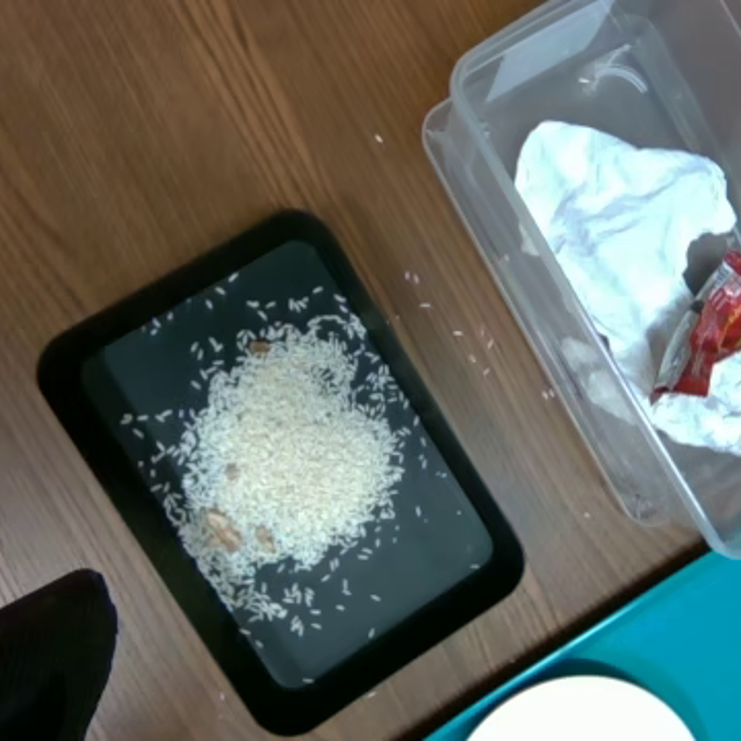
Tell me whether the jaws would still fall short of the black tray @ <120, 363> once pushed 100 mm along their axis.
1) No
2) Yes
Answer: 2
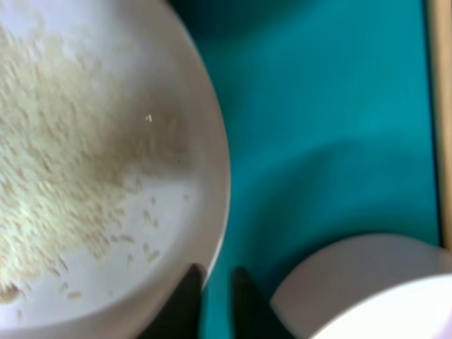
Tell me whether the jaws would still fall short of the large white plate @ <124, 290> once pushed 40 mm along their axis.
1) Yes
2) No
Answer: 2
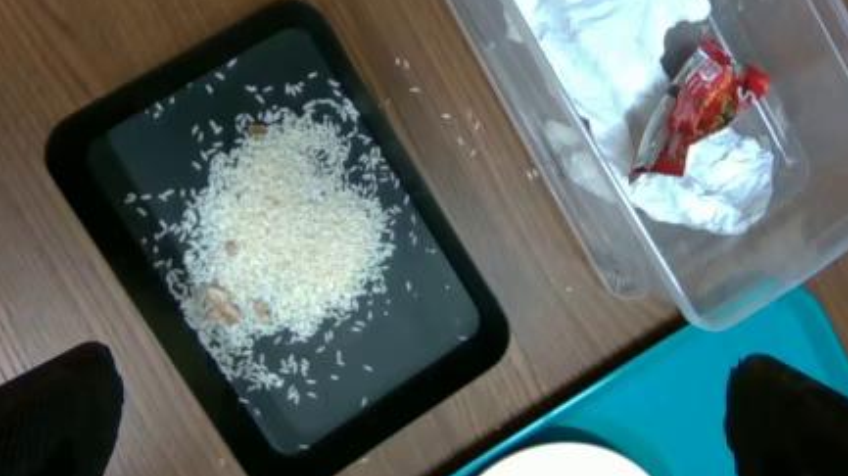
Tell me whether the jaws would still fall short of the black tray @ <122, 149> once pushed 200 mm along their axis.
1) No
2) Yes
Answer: 2
